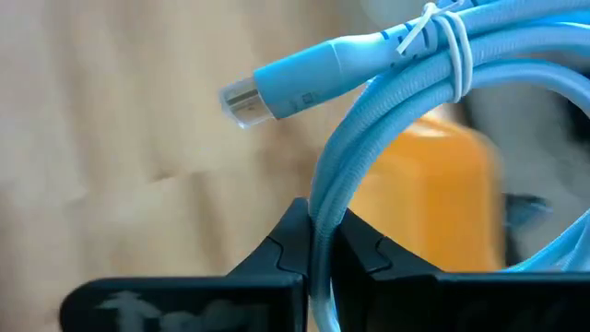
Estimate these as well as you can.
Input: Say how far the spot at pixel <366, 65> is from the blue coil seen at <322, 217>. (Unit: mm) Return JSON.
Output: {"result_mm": 41}
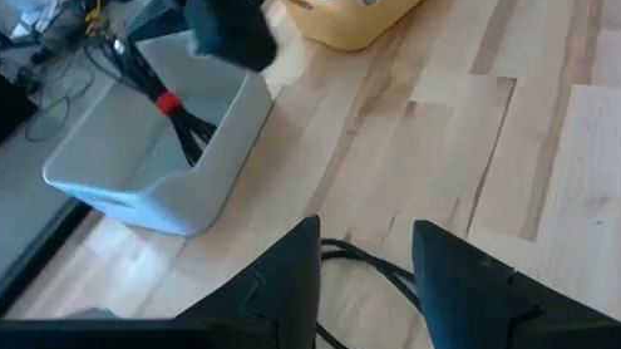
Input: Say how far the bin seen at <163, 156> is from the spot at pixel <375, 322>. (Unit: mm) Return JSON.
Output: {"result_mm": 285}
